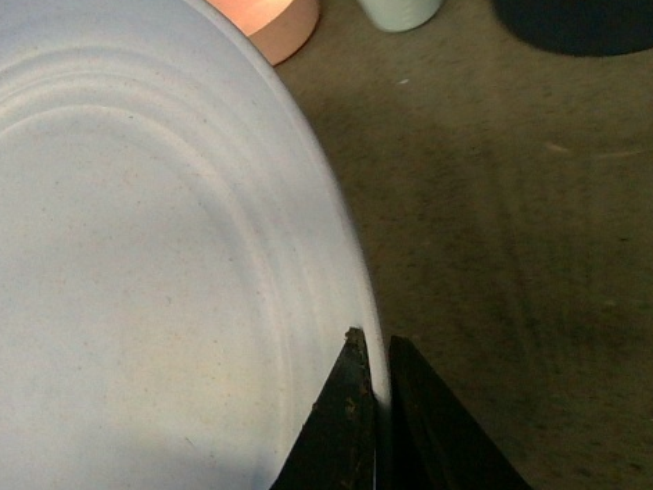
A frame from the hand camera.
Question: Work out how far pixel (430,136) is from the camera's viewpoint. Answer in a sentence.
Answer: The z-distance from the camera to pixel (430,136) is 0.358 metres.

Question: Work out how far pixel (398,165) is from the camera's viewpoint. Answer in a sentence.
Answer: The z-distance from the camera to pixel (398,165) is 0.357 metres.

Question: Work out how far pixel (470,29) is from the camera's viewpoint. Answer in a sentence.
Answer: The z-distance from the camera to pixel (470,29) is 0.390 metres.

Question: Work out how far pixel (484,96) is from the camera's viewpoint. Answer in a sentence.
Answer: The z-distance from the camera to pixel (484,96) is 0.355 metres.

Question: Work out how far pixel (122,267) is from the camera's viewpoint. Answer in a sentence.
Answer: The z-distance from the camera to pixel (122,267) is 0.138 metres.

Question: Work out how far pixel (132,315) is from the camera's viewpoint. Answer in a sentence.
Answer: The z-distance from the camera to pixel (132,315) is 0.134 metres.

